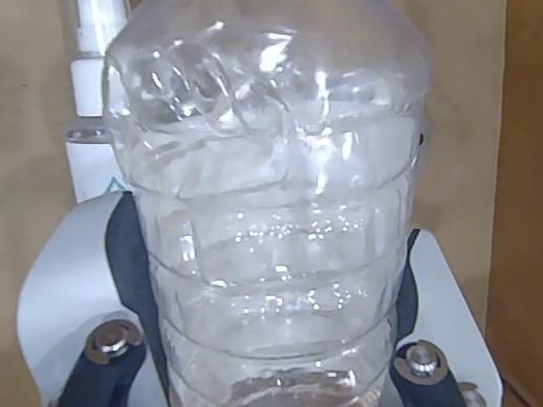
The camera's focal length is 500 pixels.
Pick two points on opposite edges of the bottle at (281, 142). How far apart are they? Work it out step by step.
Actual size ~ 6.5 cm
Opposite edges: (108, 123), (416, 158)
Apparent size = sqrt((416 - 108)**2 + (158 - 123)**2) = 310 px
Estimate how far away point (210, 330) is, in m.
0.110
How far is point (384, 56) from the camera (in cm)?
9.4
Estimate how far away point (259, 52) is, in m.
0.090
